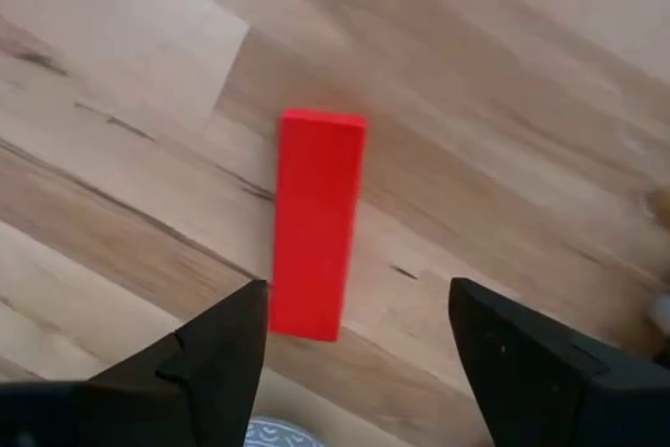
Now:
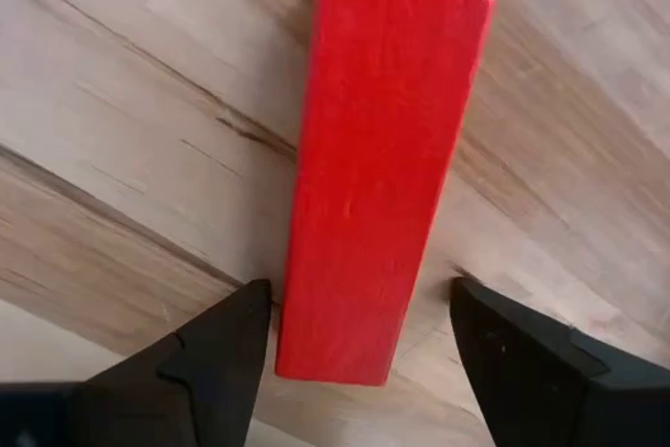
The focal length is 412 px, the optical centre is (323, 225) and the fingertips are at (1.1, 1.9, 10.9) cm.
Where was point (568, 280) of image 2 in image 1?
[469, 271]
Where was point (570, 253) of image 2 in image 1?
[467, 254]
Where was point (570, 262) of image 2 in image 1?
[469, 260]
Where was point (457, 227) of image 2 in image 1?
[389, 242]
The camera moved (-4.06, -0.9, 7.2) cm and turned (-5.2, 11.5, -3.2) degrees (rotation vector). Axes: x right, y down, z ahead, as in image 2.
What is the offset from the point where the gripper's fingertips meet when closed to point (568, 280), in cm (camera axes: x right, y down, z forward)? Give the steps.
In image 1: (469, 271)
Lens distortion: small
With the camera's turn undone = (469, 271) rotated by (5.2, -11.5, 3.2) degrees = (379, 237)
Parallax in x = 379 - 568 = -189 px
Pixels from centre = 379 - 323 = 56 px
Depth = (focal length * move right - pixels from centre * move ahead) / parallax = (412 * (-4.06) - 56 * 7.2) / (-189) = (-1672.72 - 403.2) / (-189) = -2075.92 / (-189) = 11.0 cm
Right of the camera = (x - centre x) * depth / focal length = (568 - 323) * 11.0 / 412 = 6.5 cm
Down from the camera = (y - centre y) * depth / focal length = (280 - 225) * 11.0 / 412 = 1.5 cm
Offset = (right, down, depth) - fingertips = (6.5, 1.5, 11.0) - (1.1, 1.9, 10.9) = (5.4, -0.4, 0.1) cm
Between the fingers? no
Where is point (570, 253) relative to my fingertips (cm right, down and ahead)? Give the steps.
In image 1: (467, 254)
Lens distortion: small
With the camera's turn undone = (467, 254) rotated by (5.2, -11.5, 3.2) degrees = (378, 221)
Parallax in x = 378 - 570 = -192 px
Pixels from centre = 378 - 323 = 55 px
Depth = (focal length * move right - pixels from centre * move ahead) / parallax = (412 * (-4.06) - 55 * 7.2) / (-192) = (-1672.72 - 396) / (-192) = -2068.72 / (-192) = 10.8 cm
Right of the camera = (x - centre x) * depth / focal length = (570 - 323) * 10.8 / 412 = 6.5 cm
Down from the camera = (y - centre y) * depth / focal length = (253 - 225) * 10.8 / 412 = 0.7 cm
Offset = (right, down, depth) - fingertips = (6.5, 0.7, 10.8) - (1.1, 1.9, 10.9) = (5.4, -1.2, -0.1) cm
Between the fingers? no
